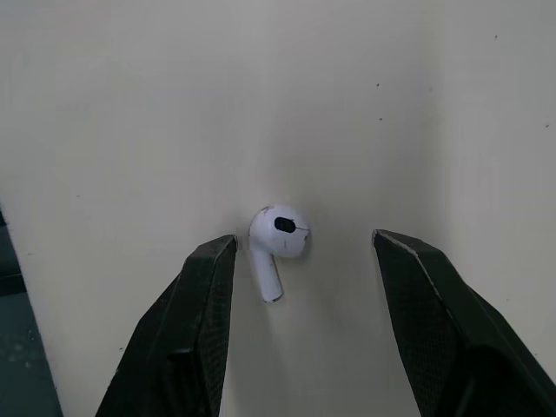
distance camera the spot at (326, 306)
No need to be exact. -> 11 cm
What's the distance from my viewpoint to the spot at (137, 353)? No need to be exact. -> 6 cm
If you measured straight from the spot at (460, 136) to the spot at (195, 254) with a ruler, what would you get? No need to be exact. -> 9 cm
Taking the spot at (195, 254) as the closer one, how much farther is the spot at (16, 260)? No need to be exact. -> 3 cm
please estimate depth for the spot at (460, 136)
No need to be exact. -> 11 cm
What's the range from the camera to the spot at (281, 183)? No need to be exact. -> 11 cm
